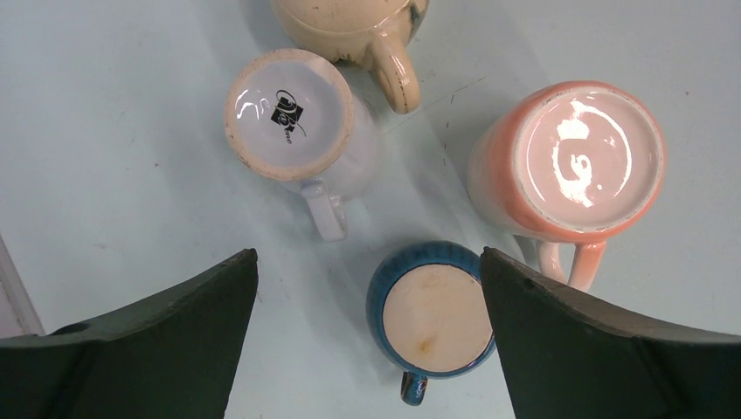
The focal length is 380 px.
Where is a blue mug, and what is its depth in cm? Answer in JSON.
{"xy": [425, 305], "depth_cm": 21.4}
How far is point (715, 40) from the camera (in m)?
0.26
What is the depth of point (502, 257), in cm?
13.1
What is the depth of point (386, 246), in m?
0.28
